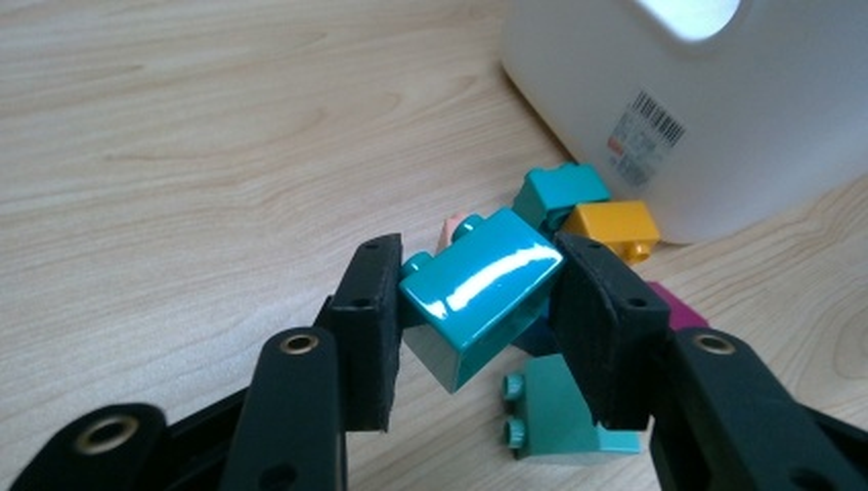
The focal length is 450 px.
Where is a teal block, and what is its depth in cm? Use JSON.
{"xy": [478, 289], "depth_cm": 8.9}
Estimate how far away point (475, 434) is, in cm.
15.6
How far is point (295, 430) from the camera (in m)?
0.053
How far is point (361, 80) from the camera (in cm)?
24.5
